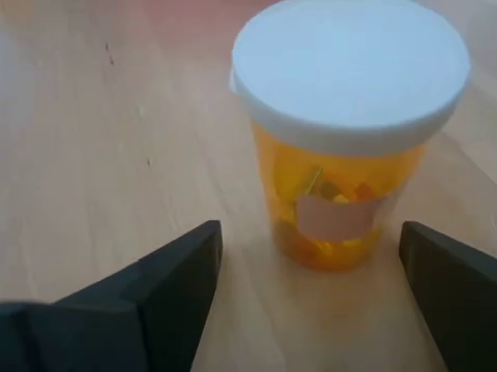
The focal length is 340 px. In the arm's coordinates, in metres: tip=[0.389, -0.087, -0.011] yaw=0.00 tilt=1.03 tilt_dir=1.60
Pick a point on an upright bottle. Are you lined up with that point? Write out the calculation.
Upright bottle: at (348, 123)
Where the gripper would land if it went straight down: (314, 242)
Gap right in the image: about 0.004 m
Gap up in the image: about -0.012 m (measured parallel to the ground, though from here the point appears above the landing spot)
Image right, in the arm's axes = (cos(yaw), sin(yaw)) = (cos(0.00), sin(0.00)) = (1.000, 0.000)
Image up, in the arm's axes = (-sin(yaw), cos(yaw)) = (0.000, 1.000)
Move = gap right * image right + gap up * image up = 0.004 * (1.000, 0.000) + (-0.012) * (0.000, 1.000) = (0.004, -0.012) m
Goal = tip + move = (0.389, -0.087) + (0.004, -0.012) = (0.393, -0.099) m
Length of the move = sqrt(0.004^2 + (-0.012)^2) = 0.013 m
Lined up (within 0.02 m)? 0.013 < 0.02, so yes
